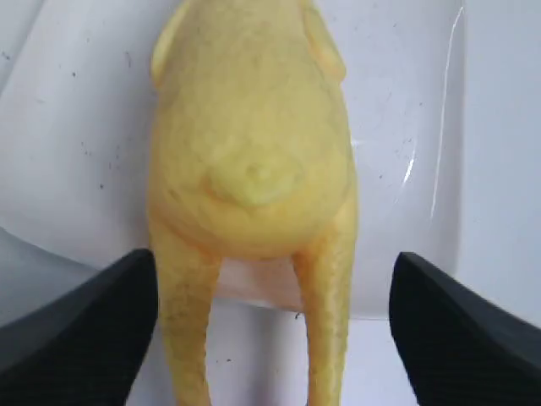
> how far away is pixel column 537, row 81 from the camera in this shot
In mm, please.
300 mm
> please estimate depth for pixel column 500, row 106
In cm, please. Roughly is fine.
29 cm
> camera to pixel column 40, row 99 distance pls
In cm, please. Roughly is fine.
21 cm
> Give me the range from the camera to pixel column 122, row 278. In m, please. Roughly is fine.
0.10 m
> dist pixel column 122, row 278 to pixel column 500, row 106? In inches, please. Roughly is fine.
11 in
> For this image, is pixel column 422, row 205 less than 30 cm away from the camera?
yes
